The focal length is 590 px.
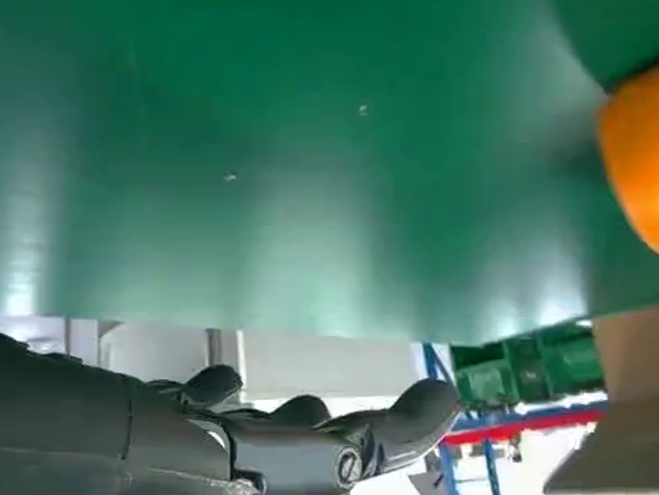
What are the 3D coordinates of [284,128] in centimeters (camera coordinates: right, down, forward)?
(-1.9, -5.1, 25.3)

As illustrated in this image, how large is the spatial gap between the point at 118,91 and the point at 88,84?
0.035 feet

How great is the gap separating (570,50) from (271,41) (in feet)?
0.373

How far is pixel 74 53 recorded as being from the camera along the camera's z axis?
0.194m

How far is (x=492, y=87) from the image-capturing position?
243 mm

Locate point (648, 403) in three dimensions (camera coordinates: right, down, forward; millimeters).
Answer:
(402, 197, 742)

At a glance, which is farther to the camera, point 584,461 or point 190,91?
point 584,461

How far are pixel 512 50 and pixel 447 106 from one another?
0.123ft

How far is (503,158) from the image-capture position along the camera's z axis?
30.3 centimetres

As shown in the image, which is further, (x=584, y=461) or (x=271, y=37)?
(x=584, y=461)

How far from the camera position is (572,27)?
0.702ft

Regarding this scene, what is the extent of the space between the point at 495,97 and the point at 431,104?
2.7 cm

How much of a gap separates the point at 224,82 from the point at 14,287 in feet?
0.834

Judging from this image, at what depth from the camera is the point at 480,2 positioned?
19.6 centimetres

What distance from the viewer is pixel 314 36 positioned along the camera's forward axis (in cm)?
20.2

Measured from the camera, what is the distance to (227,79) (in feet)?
0.713

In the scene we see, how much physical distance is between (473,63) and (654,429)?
0.614m

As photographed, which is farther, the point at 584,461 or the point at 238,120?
the point at 584,461

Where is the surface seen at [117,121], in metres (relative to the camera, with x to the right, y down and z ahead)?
(-0.084, -0.050, 0.232)

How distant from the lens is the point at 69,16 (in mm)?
179

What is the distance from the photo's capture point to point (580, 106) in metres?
0.266
